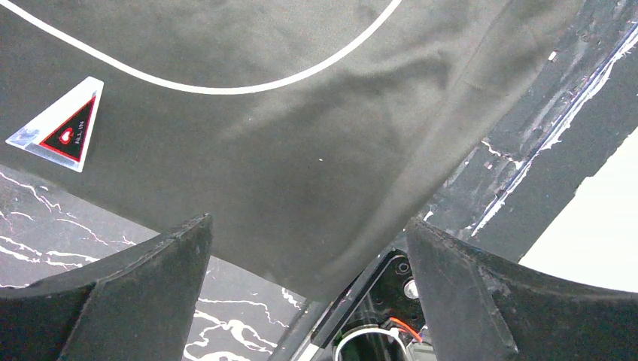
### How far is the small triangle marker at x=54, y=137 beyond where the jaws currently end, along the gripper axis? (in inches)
2.6

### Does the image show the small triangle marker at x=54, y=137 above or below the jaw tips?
above

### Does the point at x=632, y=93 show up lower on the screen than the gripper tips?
no

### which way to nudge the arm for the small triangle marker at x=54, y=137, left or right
left

